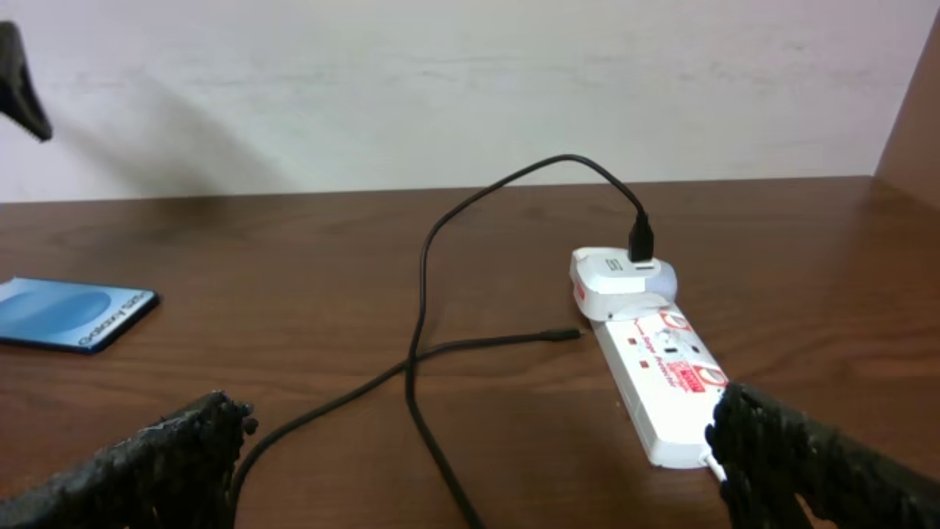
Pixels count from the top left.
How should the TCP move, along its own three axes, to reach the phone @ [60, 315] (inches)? left: 13.2 in; down: 5.1 in; forward: 10.3 in
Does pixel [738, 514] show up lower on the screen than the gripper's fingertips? yes
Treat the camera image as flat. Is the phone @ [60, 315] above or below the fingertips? above
